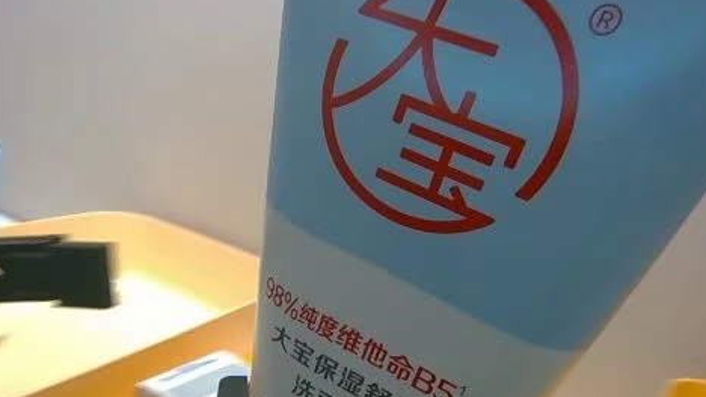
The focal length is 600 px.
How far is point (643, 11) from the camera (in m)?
0.068
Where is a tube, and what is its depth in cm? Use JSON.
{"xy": [510, 107], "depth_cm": 7.7}
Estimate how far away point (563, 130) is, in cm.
7.5
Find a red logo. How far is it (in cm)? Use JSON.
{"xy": [450, 183], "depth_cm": 8.4}
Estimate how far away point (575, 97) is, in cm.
7.3
